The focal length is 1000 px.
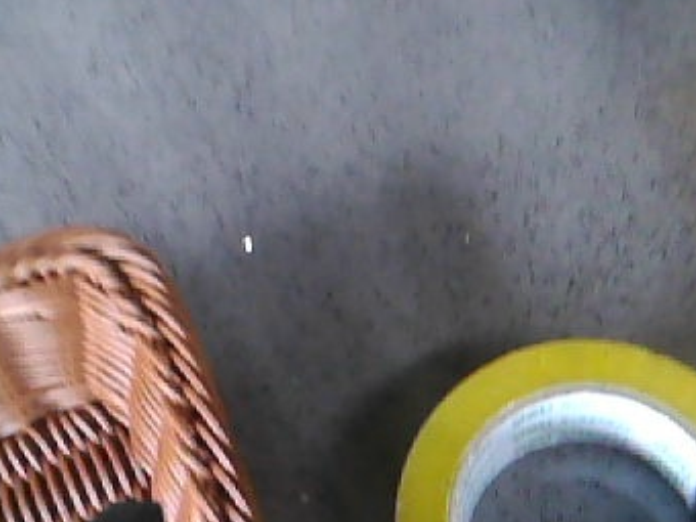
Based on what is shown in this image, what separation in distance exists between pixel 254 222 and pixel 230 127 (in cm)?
4.8

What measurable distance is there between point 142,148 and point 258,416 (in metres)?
0.134

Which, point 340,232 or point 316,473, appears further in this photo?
point 340,232

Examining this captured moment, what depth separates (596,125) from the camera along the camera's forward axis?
0.400 metres

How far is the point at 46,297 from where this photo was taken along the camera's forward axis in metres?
0.336

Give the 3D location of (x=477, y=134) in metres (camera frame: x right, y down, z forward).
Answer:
(0.053, -0.052, 0.408)

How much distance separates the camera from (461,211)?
15.41 inches

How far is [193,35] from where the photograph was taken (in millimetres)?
457

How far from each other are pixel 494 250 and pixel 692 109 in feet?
0.332

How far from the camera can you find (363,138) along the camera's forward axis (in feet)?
1.364

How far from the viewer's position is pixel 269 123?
427mm

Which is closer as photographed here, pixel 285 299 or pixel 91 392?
pixel 91 392

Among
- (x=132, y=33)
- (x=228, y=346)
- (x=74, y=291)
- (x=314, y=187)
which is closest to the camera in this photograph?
(x=74, y=291)

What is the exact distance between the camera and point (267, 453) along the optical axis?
35.5 centimetres

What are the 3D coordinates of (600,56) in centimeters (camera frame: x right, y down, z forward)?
(10.6, -8.6, 41.7)

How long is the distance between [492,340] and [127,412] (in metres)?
0.129

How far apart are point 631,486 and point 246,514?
131 mm

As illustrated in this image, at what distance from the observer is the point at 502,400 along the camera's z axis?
0.987 feet

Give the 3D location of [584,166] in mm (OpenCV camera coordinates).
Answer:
(93, -37, 392)

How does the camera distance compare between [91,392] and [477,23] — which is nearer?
[91,392]

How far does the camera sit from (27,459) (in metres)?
0.354

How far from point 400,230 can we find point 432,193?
0.068ft

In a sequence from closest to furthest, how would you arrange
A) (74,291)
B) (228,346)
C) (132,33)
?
1. (74,291)
2. (228,346)
3. (132,33)
